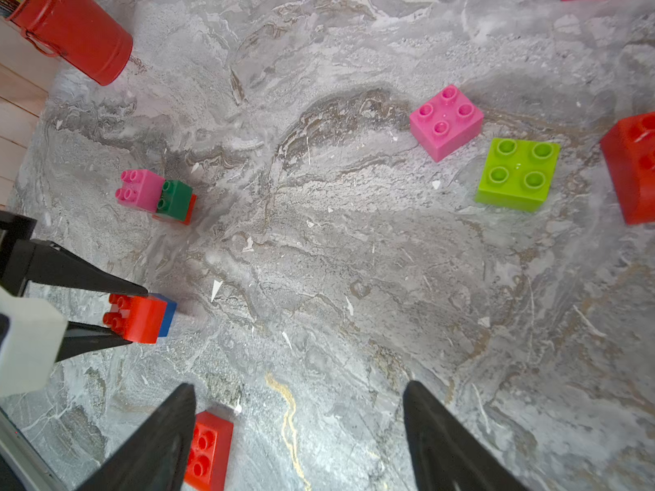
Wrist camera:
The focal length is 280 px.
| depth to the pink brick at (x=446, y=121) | 0.183 meters |
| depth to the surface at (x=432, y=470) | 0.084 meters |
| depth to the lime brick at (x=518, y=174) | 0.167 meters |
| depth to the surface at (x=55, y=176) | 0.416 meters |
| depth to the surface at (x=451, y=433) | 0.073 meters |
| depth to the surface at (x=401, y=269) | 0.196 meters |
